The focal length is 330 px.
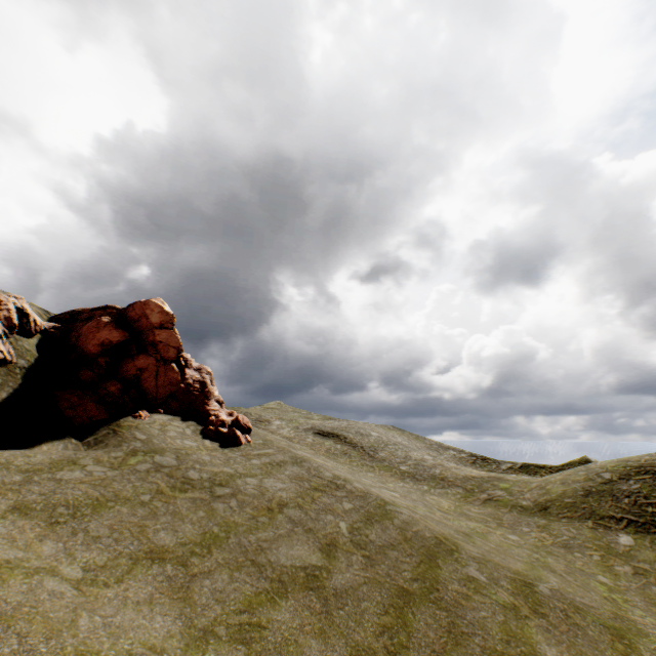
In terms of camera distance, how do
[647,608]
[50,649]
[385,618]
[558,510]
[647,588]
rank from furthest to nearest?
[558,510] → [647,588] → [647,608] → [385,618] → [50,649]

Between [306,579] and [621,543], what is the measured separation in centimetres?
2203

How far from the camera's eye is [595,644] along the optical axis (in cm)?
1155

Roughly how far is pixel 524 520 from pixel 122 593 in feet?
88.1

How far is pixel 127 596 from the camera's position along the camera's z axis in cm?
890

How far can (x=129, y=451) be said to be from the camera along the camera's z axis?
1625cm

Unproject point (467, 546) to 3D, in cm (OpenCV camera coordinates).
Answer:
(678, 1060, 1589)

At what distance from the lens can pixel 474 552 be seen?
50.2ft

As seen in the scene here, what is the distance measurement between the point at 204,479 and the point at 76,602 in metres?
7.87

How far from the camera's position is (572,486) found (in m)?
27.3

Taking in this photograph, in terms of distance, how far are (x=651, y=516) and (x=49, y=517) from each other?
3408cm

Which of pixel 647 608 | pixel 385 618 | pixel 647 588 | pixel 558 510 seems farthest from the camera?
pixel 558 510

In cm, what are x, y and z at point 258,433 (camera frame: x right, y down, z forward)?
(-521, 791, 2469)

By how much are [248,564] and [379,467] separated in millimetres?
25615

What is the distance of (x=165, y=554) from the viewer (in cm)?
1092

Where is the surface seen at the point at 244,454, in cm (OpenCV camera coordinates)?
(-507, 768, 1989)

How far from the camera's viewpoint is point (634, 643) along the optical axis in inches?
475

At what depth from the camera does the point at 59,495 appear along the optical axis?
1176 centimetres

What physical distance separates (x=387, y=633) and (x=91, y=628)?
321 inches

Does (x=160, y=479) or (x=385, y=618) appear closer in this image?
(x=385, y=618)

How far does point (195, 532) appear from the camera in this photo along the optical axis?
12328 millimetres

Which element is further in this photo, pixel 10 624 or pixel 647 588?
pixel 647 588

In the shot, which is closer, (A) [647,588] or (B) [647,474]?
(A) [647,588]
